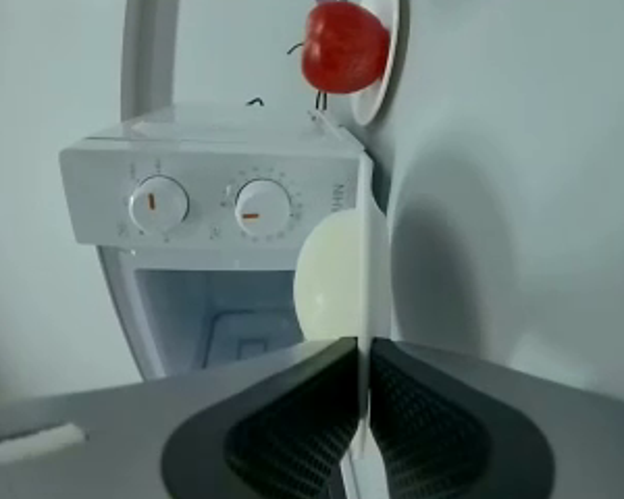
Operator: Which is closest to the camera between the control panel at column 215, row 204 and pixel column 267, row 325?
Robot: the control panel at column 215, row 204
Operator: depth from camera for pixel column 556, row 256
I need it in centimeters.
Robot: around 8.4cm
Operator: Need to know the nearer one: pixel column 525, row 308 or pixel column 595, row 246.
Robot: pixel column 595, row 246
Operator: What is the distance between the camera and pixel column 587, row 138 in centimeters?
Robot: around 6.5cm
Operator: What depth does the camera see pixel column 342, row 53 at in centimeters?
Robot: around 21.4cm
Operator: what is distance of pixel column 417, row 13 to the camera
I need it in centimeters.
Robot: around 16.9cm
